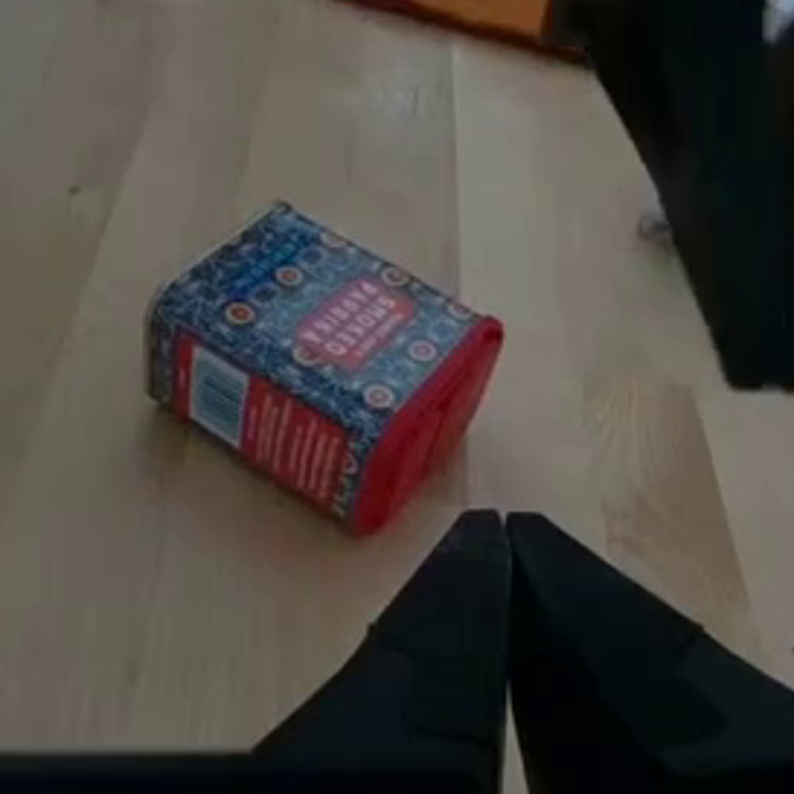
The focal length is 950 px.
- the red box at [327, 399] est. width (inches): 4
